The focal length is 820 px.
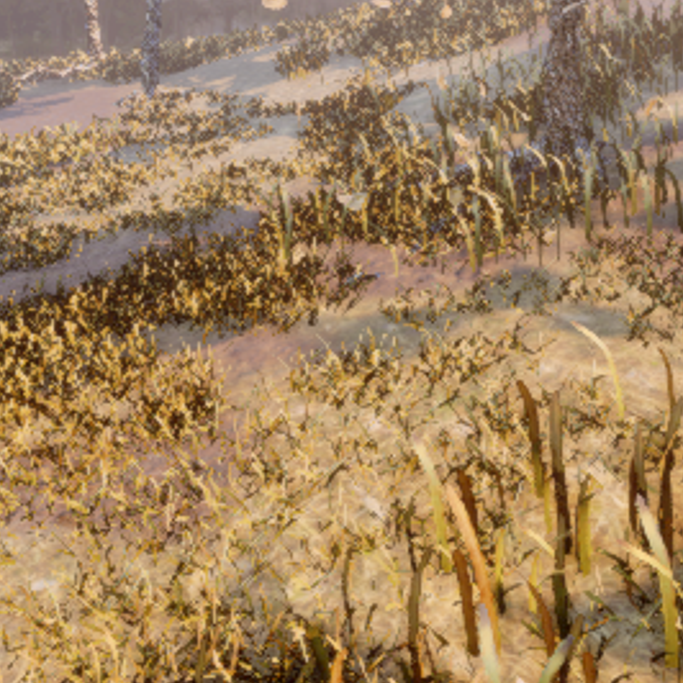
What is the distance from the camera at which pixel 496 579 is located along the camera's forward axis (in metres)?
5.60

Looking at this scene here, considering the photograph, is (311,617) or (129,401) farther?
(129,401)

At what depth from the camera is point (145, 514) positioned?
7266 millimetres

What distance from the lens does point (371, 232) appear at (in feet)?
42.4

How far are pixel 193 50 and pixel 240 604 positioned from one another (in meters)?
41.8

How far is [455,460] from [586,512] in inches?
74.1

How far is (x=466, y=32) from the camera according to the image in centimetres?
2837

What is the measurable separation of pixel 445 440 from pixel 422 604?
1.98 m

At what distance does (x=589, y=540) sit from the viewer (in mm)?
6086

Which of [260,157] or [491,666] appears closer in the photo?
[491,666]

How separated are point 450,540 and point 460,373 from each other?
2.33 metres

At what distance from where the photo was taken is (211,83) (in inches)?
1381

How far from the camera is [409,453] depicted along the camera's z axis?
767cm

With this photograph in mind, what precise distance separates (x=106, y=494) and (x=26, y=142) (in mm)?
21046

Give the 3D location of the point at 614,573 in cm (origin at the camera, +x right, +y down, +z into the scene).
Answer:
(188, 157, 593)

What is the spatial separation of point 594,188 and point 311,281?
514 cm

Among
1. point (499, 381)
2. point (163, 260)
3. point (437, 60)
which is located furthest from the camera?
point (437, 60)

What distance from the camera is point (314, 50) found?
34922mm

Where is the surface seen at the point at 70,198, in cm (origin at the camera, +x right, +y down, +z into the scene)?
(-662, -353, 1954)

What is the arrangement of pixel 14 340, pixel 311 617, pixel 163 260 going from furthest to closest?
1. pixel 163 260
2. pixel 14 340
3. pixel 311 617

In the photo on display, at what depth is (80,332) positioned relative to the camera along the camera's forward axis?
11.4 metres

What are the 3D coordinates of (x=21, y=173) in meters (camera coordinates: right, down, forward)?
(-8.69, -4.62, 21.64)
